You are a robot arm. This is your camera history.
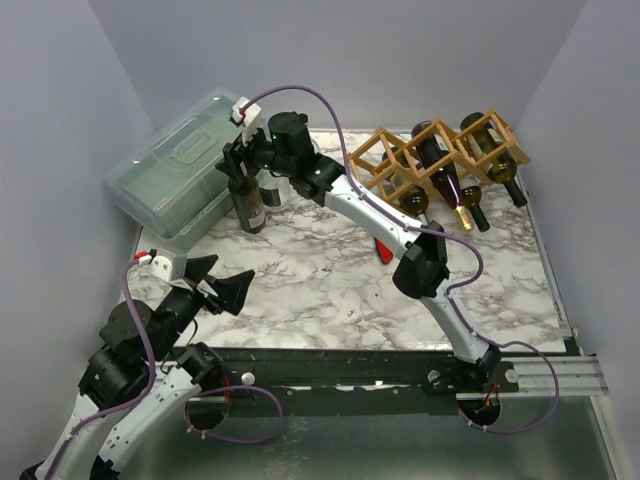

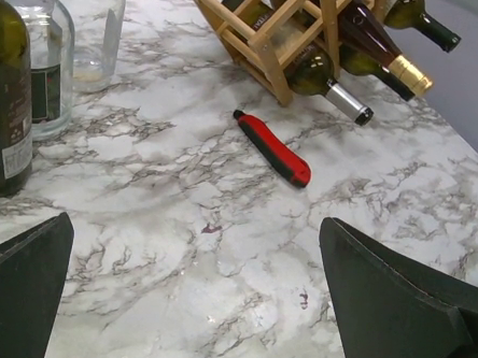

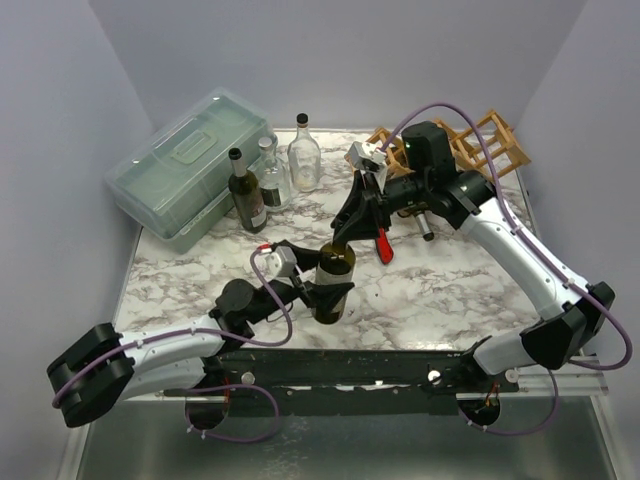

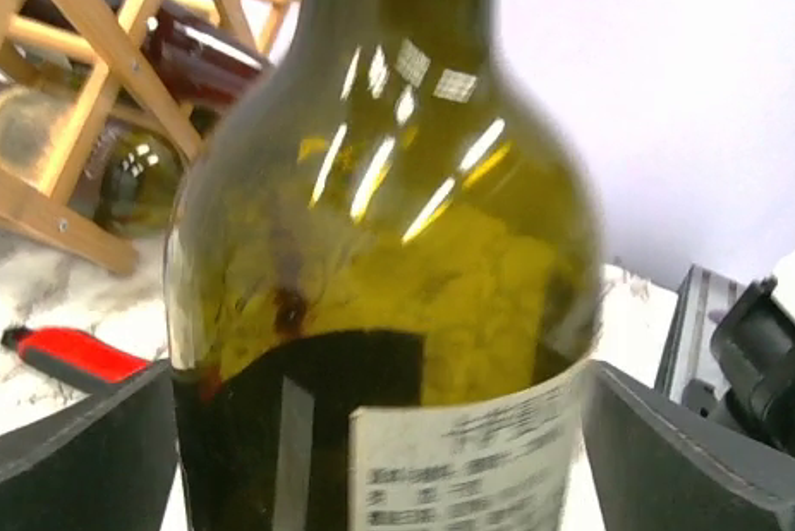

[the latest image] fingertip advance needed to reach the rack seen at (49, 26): 333 mm
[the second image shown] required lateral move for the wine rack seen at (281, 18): right
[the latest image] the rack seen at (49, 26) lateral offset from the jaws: left 231 mm
